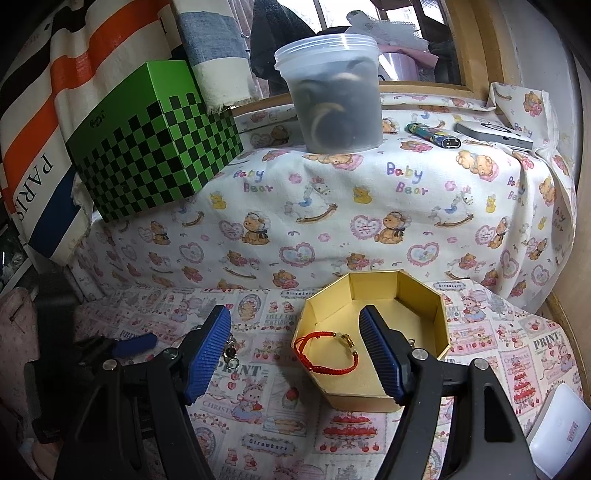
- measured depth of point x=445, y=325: 13.2 cm.
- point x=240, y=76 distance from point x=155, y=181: 13.5 cm.
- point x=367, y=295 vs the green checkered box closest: The green checkered box.
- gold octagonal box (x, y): x=373, y=398
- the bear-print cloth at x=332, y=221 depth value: 20.4 cm.
